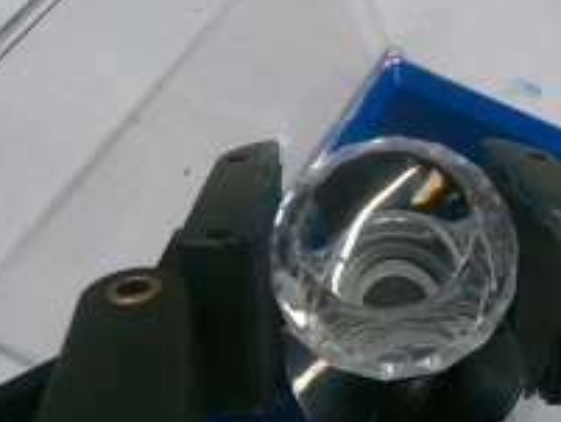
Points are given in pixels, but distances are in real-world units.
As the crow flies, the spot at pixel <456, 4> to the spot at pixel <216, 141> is 10.3cm.
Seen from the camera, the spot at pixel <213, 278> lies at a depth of 8.3cm.
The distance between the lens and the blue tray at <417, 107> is 18.9cm.
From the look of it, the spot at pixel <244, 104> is 21.9cm from the camera.
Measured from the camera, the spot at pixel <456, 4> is 22.4cm away.
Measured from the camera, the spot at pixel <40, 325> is 19.5cm away.
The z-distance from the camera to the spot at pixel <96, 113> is 19.9cm.
